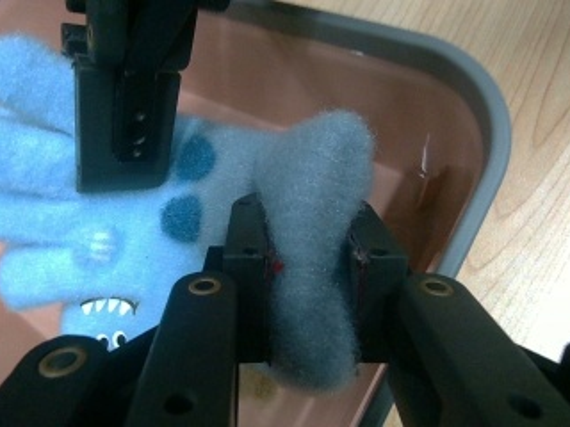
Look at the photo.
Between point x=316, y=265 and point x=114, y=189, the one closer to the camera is point x=316, y=265.
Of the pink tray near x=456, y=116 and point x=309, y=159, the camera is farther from the pink tray near x=456, y=116.
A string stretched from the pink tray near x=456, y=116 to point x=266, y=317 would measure 9 centimetres.
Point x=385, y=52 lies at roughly 13 centimetres from the camera.
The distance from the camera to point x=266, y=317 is 8 centimetres.
